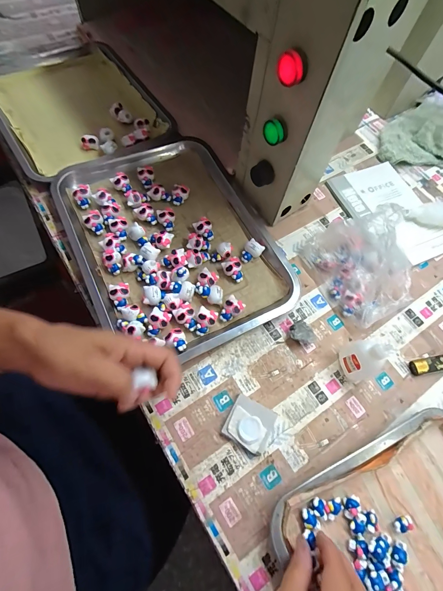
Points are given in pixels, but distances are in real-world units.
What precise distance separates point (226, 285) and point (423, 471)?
321 millimetres

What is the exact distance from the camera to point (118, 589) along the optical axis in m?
0.351

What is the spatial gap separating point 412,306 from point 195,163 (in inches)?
16.83

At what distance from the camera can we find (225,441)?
0.337m

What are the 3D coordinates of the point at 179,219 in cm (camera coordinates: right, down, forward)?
(-6.7, -12.0, 46.5)

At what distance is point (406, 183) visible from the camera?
1.746 feet

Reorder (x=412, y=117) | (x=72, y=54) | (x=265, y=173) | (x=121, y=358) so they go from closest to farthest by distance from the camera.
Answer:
(x=121, y=358) → (x=265, y=173) → (x=412, y=117) → (x=72, y=54)

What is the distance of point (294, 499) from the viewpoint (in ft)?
0.989

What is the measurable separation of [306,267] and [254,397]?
0.688 feet

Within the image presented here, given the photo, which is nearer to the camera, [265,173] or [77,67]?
[265,173]

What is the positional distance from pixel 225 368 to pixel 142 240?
218 mm

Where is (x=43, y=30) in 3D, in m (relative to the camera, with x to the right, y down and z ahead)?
(-0.421, -0.630, 0.698)

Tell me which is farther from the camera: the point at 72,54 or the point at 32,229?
the point at 32,229

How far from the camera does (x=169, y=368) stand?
27.5 centimetres

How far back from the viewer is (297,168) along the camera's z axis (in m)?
0.373

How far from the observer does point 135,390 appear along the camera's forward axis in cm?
26.7

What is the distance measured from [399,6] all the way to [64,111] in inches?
24.54

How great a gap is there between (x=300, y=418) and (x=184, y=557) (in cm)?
76.3

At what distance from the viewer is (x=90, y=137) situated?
507 mm

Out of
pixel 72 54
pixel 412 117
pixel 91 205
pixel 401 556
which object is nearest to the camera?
pixel 401 556

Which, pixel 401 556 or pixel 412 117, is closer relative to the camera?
pixel 401 556

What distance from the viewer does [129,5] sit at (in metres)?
0.613

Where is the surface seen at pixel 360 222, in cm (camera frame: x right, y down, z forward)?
(18.5, -9.8, 39.2)
